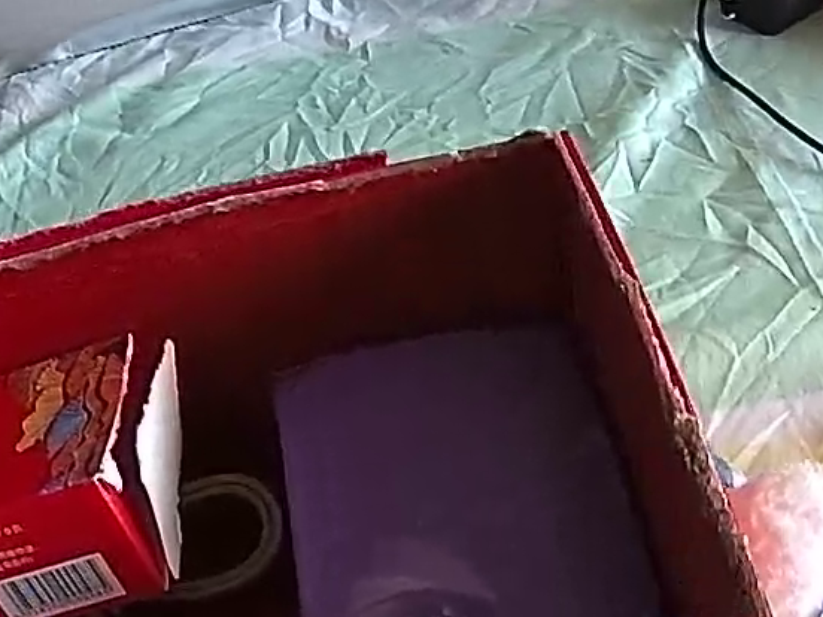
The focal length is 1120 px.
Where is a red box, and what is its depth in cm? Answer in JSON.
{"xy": [275, 276], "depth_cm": 33.2}
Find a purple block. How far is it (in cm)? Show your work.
Pixel: (473, 571)
Opposite edges: (299, 597), (639, 530)
Apparent size = sqrt((639 - 299)^2 + (597 - 530)^2) = 347 px
Physical size: about 9.2 cm
Distance from the camera = focal length * physical size / apparent size = 1120 * 9.2 / 347 = 29.7 cm
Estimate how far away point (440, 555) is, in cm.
29.0
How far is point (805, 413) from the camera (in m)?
0.380
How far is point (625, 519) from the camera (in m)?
0.291
